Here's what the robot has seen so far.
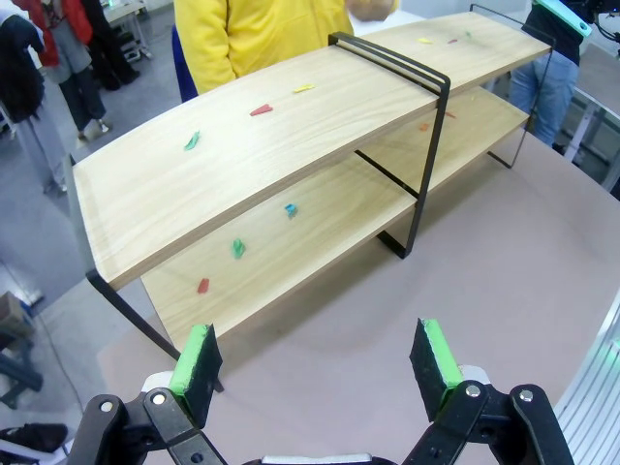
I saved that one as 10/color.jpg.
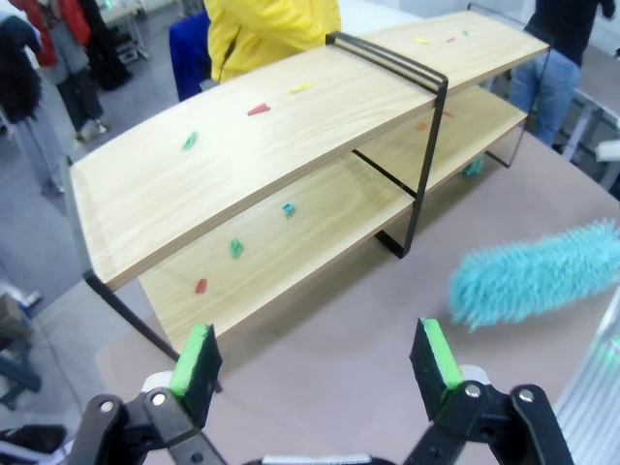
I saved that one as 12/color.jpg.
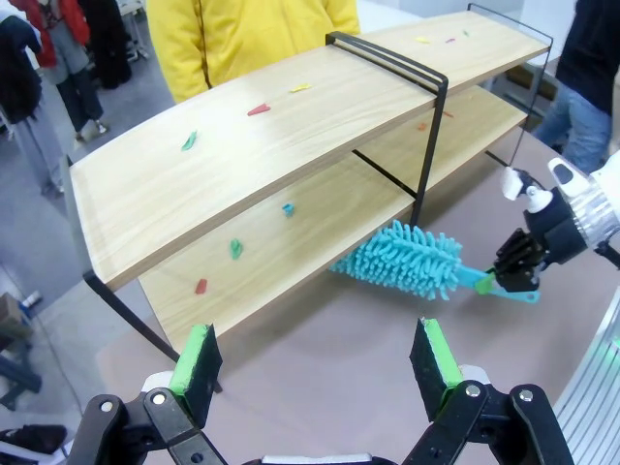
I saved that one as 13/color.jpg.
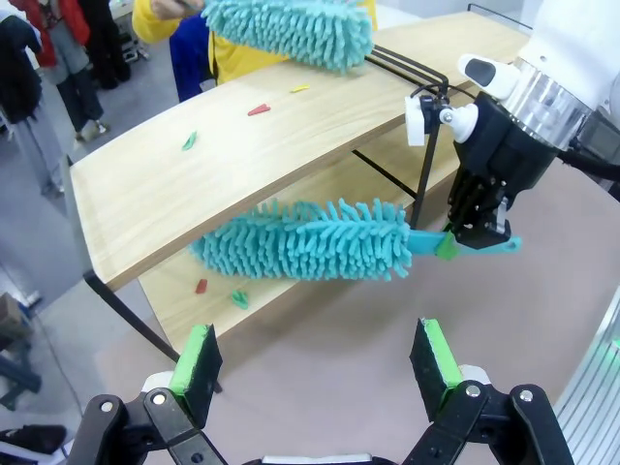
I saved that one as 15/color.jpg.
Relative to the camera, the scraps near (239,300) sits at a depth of 43.1cm.
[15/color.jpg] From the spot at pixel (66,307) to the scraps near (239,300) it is 174.4cm.
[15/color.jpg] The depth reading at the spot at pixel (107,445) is 7.0cm.
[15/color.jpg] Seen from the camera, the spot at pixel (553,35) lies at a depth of 19.5cm.
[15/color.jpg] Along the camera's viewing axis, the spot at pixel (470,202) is 32.9cm out.
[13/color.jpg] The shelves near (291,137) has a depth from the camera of 33.4cm.
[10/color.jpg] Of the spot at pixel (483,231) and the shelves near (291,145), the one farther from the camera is the spot at pixel (483,231).
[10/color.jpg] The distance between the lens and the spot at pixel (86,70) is 213.5cm.
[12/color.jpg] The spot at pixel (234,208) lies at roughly 29.1cm from the camera.
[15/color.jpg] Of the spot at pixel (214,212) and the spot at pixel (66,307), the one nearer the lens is the spot at pixel (214,212).
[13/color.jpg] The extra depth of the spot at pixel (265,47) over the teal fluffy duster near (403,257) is 21.3cm.
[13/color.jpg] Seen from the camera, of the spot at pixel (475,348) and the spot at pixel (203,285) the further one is the spot at pixel (475,348).
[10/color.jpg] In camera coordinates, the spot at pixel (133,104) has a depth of 282.4cm.
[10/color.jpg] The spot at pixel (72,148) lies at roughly 249.1cm from the camera.
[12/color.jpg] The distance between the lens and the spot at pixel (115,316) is 155.6cm.
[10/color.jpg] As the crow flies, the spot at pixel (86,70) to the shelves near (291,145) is 278.3cm.
